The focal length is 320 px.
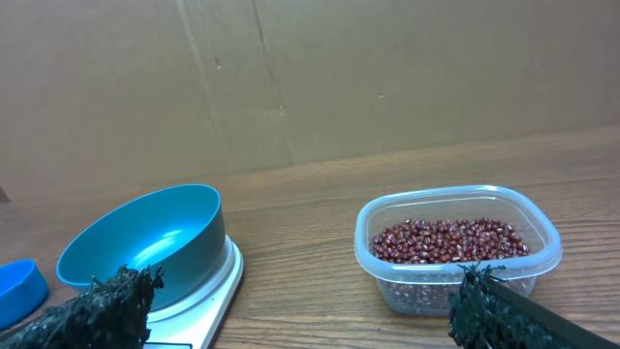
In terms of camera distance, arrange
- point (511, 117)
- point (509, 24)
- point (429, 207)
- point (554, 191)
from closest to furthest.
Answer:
point (429, 207) < point (554, 191) < point (509, 24) < point (511, 117)

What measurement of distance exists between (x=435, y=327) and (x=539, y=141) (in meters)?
0.421

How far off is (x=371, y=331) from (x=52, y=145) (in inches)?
32.86

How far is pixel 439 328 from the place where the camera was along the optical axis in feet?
0.884

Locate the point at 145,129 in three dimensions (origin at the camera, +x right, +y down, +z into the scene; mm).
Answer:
(-351, -95, 680)

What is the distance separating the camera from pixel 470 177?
0.470 metres

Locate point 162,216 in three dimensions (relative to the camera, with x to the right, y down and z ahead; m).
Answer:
(-0.190, 0.057, 0.411)

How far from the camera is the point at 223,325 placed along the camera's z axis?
0.322m

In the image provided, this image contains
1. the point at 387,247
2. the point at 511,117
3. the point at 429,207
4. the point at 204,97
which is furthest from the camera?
the point at 204,97

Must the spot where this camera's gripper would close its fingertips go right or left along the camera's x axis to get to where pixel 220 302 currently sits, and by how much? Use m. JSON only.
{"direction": "left", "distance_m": 0.089}

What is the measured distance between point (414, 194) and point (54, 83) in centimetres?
76.8

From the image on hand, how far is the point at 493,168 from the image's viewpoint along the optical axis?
0.481 meters

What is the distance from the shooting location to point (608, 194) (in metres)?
0.373

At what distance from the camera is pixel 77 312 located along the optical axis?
65 millimetres

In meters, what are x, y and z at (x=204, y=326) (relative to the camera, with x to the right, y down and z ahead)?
(-0.098, 0.147, 0.300)

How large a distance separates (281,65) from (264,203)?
0.253 m

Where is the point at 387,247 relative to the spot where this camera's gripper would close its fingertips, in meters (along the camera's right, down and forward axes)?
(0.078, 0.038, 0.213)

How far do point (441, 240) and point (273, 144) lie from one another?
1.371 feet

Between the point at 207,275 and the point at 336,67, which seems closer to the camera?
the point at 207,275

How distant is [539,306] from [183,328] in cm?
31.2

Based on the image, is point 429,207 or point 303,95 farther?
point 303,95

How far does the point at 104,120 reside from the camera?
688mm

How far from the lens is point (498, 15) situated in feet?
1.596

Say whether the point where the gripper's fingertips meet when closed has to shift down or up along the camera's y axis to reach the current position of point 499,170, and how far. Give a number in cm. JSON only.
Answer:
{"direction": "up", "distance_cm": 3.9}

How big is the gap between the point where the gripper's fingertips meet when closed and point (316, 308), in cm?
24.4

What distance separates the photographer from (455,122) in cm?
56.7

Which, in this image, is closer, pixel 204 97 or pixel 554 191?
pixel 554 191
